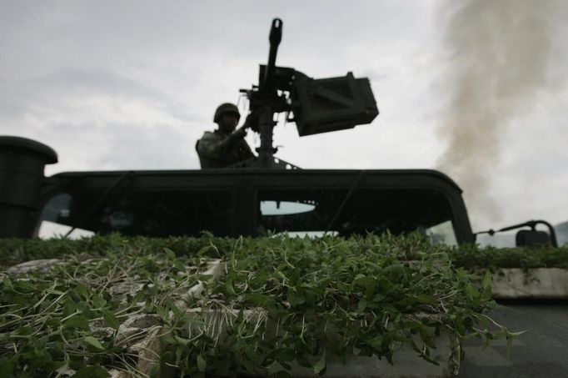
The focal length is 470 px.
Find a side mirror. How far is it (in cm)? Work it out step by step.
Position in the image: (529, 234)
Opposite edges: (474, 234), (555, 236)
Apparent size = sqrt((555 - 474)^2 + (236 - 234)^2) = 81 px
True size ≈ 28.9 cm
Depth = focal length * true size / apparent size = 470 * 28.9 / 81 = 167.7 cm
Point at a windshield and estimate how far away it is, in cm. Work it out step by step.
Position in the image: (251, 214)
Opposite edges: (41, 218), (450, 211)
Apparent size = sqrt((450 - 41)^2 + (218 - 211)^2) = 409 px
True size ≈ 152.9 cm
Depth = focal length * true size / apparent size = 470 * 152.9 / 409 = 175.7 cm
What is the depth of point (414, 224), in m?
1.739
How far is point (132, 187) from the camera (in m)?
1.767
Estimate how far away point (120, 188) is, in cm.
176.6
